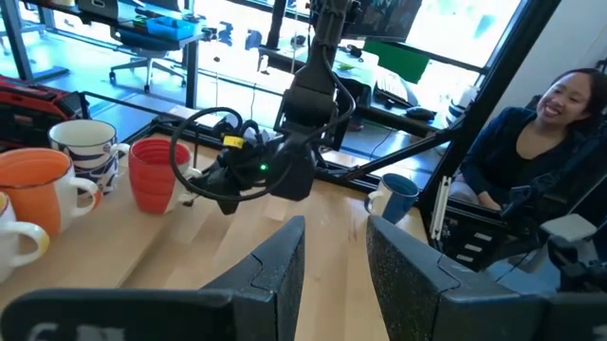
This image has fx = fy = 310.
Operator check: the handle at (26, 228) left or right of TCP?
Looks like left.

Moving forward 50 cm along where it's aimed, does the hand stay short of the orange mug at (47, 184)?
no

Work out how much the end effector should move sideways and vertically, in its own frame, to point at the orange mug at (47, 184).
The gripper should go 32.5 cm to the left and 8.3 cm down.

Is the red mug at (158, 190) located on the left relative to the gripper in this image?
yes

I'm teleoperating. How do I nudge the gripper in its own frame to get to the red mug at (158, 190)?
Measured from the fingertips in the tool frame, the red mug at (158, 190) lies 24.2 cm to the left, 13.3 cm down and 34.2 cm forward.

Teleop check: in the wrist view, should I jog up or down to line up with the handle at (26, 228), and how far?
11.6 cm down.

